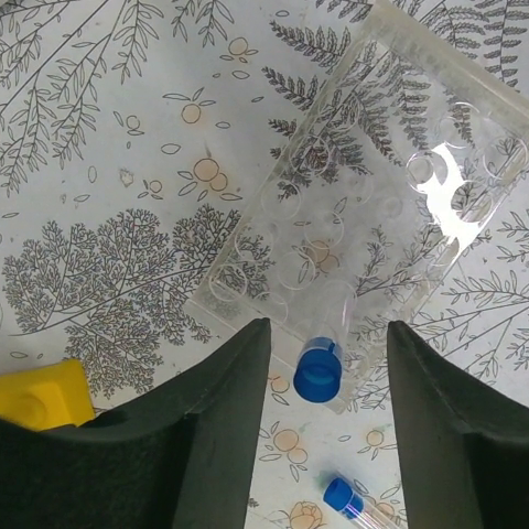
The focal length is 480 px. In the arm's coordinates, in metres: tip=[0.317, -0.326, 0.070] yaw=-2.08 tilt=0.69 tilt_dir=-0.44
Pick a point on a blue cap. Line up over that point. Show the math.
Blue cap: at (315, 380)
Spot straight below the gripper: (329, 329)
Gap right in the image ≈ -0.002 m
Gap up in the image ≈ -0.007 m
Image right, in the arm's axes = (cos(yaw), sin(yaw)) = (cos(-2.08), sin(-2.08)) = (-0.487, -0.873)
Image up, in the arm's axes = (-sin(yaw), cos(yaw)) = (0.873, -0.487)
Move = gap right × image right + gap up × image up = -0.002 × (-0.487, -0.873) + (-0.007) × (0.873, -0.487) = (-0.005, 0.005) m
New position = tip + move = (0.317, -0.326) + (-0.005, 0.005) = (0.312, -0.321) m
Length of the move = √((-0.005)² + 0.005²) = 0.007 m
Lined up before the move (within 0.02 m)? 0.007 < 0.02, so yes
